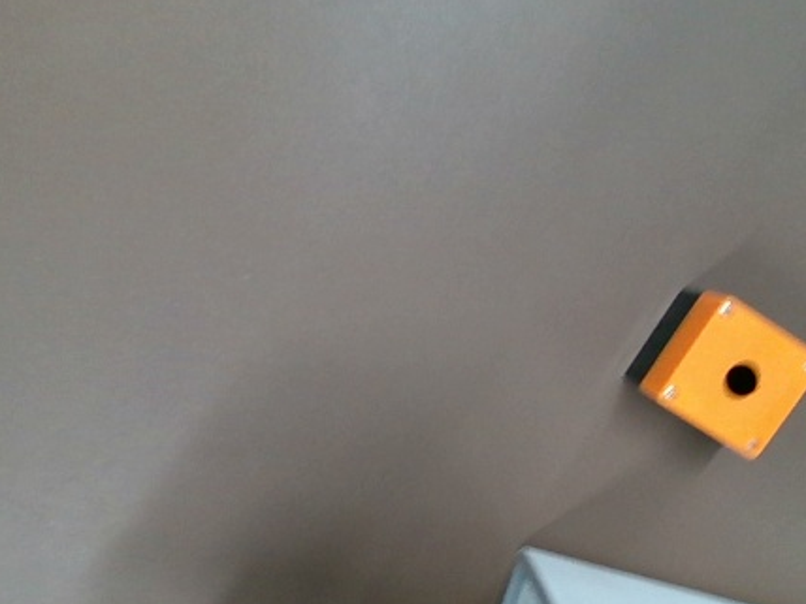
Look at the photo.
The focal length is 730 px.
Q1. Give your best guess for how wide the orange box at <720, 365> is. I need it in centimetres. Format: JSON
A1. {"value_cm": 9.7}

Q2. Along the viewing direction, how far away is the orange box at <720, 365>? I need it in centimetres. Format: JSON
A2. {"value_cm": 43.2}

